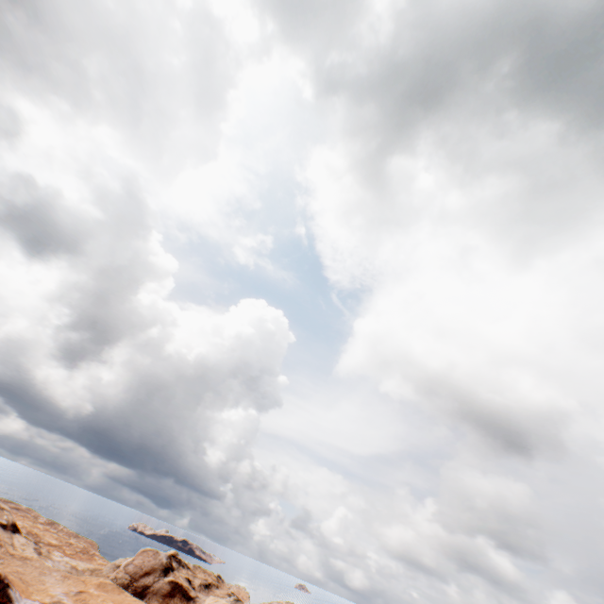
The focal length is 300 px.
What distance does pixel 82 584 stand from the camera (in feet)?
82.3

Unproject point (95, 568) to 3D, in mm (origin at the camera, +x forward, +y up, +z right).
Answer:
(39250, -34650, -26800)

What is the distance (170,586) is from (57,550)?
18138 mm

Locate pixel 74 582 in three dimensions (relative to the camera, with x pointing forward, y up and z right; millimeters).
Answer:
(25062, -23300, -18914)

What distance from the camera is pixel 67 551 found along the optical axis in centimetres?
4272

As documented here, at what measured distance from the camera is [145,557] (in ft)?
132

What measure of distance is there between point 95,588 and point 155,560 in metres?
17.6

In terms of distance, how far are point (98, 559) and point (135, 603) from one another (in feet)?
94.7

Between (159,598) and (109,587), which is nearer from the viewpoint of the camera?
(109,587)

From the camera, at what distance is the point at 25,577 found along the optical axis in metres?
23.3

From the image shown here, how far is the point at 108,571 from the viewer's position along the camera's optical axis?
39281 mm

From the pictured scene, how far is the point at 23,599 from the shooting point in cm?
1895

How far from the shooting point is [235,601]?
3716 cm

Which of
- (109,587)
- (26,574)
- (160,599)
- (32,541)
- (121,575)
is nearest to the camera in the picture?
(26,574)

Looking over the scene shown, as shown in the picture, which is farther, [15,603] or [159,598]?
[159,598]

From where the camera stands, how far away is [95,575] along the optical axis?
38125mm

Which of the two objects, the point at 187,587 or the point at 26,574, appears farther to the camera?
the point at 187,587

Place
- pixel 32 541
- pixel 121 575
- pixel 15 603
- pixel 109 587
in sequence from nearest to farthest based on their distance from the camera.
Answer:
pixel 15 603, pixel 109 587, pixel 32 541, pixel 121 575

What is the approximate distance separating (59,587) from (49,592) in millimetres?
1683

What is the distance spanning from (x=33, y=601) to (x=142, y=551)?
26902 millimetres

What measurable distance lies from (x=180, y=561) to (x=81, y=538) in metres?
17.4

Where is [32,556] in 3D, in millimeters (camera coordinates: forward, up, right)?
(27219, -22923, -24284)

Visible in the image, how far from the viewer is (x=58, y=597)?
71.5 ft
